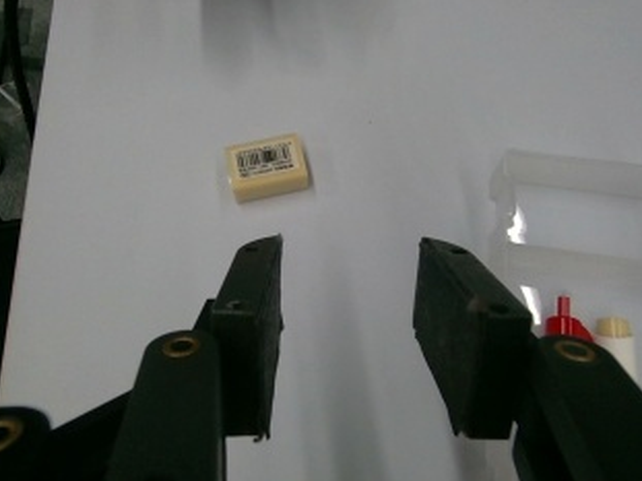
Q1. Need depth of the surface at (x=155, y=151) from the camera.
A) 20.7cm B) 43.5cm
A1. A

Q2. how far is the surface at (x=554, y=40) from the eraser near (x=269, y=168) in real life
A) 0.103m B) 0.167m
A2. B

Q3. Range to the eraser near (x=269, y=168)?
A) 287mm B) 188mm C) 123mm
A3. B

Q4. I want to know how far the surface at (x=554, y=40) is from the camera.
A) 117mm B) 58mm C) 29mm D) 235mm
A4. D

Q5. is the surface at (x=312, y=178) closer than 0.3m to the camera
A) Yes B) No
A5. A

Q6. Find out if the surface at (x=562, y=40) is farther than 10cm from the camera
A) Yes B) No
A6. A

